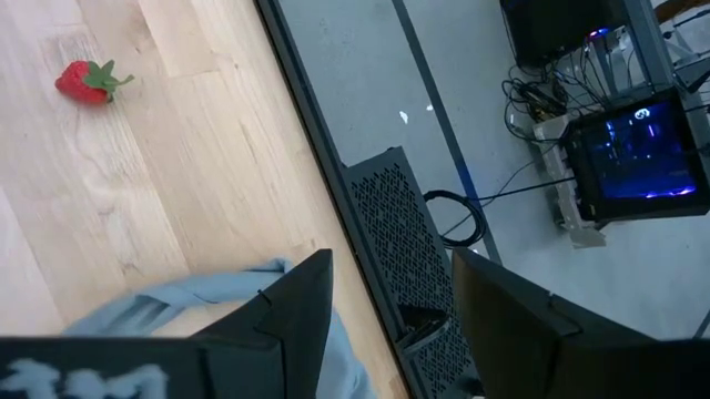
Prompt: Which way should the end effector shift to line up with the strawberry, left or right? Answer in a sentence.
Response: The lateral correction needed for the strawberry is to the left.

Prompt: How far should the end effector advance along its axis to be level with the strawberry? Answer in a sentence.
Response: The forward offset of the strawberry from the gripper's fingertips along the approach axis is 19.9 centimetres.

